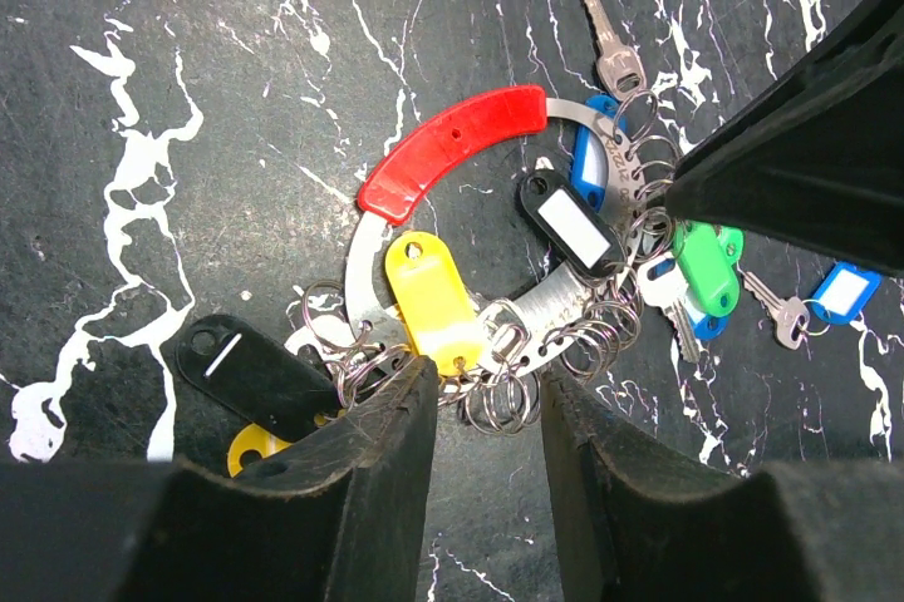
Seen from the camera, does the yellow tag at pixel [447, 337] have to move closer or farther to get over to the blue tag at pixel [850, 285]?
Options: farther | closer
farther
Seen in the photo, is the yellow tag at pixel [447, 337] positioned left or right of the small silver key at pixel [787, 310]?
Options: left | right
left
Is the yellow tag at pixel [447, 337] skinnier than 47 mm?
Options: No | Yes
Yes
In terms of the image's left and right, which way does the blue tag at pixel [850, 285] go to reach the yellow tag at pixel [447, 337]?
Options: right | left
left
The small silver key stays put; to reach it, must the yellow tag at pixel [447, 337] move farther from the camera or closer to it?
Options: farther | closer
farther
